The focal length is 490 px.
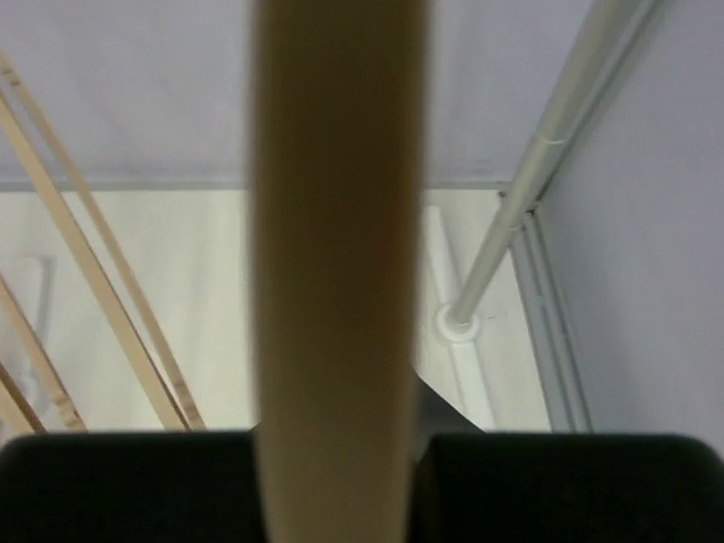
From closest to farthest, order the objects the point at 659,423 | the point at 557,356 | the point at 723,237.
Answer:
1. the point at 723,237
2. the point at 659,423
3. the point at 557,356

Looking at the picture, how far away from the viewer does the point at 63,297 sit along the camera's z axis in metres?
0.632

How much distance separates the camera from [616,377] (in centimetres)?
59.1

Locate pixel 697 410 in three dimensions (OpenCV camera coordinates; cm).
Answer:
(32.7, 13.5, 46.2)

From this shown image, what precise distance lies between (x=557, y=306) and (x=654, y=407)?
0.620 feet

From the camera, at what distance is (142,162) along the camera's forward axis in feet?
2.325

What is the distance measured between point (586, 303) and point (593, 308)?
0.051ft

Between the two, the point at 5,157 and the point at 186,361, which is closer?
the point at 186,361

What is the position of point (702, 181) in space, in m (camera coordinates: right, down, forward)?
(0.323, -0.085, 0.453)

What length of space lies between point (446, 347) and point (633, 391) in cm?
22.5

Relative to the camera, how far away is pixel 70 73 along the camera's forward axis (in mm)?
571

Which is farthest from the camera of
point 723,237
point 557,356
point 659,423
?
point 557,356

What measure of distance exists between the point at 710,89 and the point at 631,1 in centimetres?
28.2

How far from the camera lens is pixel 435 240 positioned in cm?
68.7

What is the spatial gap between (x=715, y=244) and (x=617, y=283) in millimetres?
156

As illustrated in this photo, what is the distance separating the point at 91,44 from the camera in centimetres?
54.0

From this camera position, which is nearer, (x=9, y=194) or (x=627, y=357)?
(x=627, y=357)

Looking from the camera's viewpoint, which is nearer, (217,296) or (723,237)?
(723,237)

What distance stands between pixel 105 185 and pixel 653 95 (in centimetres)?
72.2

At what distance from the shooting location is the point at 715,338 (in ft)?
1.438

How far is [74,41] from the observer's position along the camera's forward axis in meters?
0.536

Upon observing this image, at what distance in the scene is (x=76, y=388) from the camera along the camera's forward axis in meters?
0.578

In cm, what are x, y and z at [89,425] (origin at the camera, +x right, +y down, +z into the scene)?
(-31.4, 17.7, 56.1)
